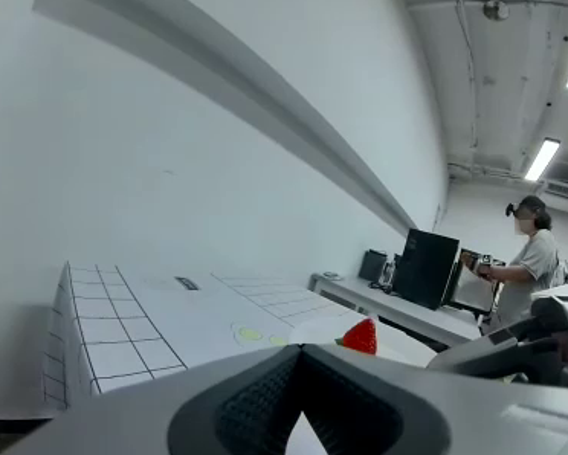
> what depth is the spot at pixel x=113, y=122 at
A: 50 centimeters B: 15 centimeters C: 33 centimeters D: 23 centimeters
A: 50 centimeters
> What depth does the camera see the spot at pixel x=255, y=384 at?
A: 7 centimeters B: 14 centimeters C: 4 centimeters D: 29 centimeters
A: 7 centimeters
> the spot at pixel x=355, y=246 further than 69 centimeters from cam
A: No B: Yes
B: Yes
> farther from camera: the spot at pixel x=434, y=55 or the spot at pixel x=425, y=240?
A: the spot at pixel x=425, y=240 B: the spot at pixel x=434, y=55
B: the spot at pixel x=434, y=55
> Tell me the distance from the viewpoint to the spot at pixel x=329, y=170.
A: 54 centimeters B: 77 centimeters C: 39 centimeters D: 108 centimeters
D: 108 centimeters
